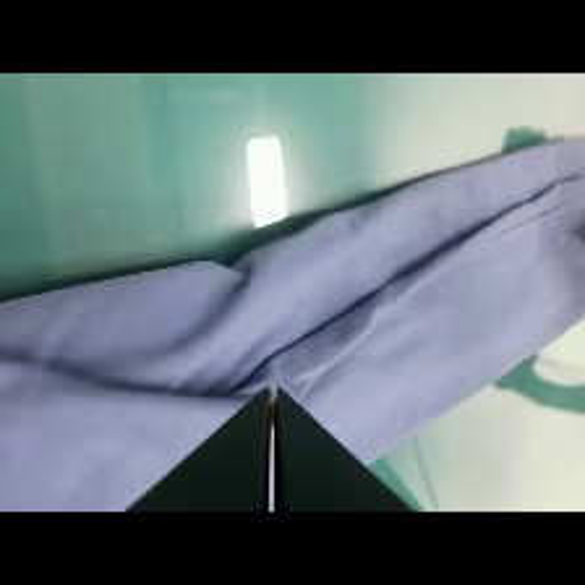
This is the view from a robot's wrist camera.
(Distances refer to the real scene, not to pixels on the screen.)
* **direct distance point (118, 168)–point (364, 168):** 12.3 cm
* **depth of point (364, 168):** 32.0 cm
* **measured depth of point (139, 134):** 27.3 cm
